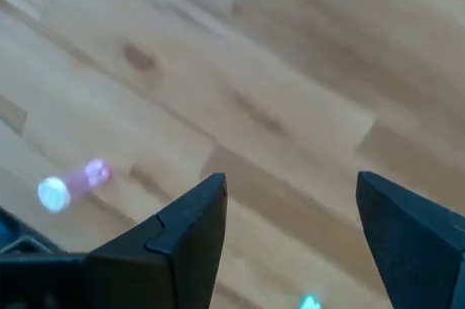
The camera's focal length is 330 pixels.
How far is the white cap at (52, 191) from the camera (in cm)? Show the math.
True size ~ 2.8 cm
Edge pixels: (46, 179), (61, 209)
Size in pixels = sqrt((61 - 46)**2 + (209 - 179)**2) = 34 px
Distance = focal length * true size / size in pixels = 330 * 2.8 / 34 = 27.2 cm
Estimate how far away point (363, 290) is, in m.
0.300
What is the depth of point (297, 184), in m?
0.288
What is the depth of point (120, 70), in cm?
29.8
